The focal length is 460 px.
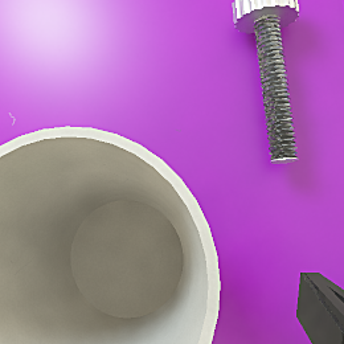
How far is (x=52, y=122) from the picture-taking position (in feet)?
0.756

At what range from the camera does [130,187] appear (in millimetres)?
186

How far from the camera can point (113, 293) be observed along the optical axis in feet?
0.700

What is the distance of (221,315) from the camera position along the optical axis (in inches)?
8.34

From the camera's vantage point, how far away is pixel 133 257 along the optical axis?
0.214 m

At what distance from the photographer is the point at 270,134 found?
0.672 ft

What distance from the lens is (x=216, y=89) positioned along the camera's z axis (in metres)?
0.224
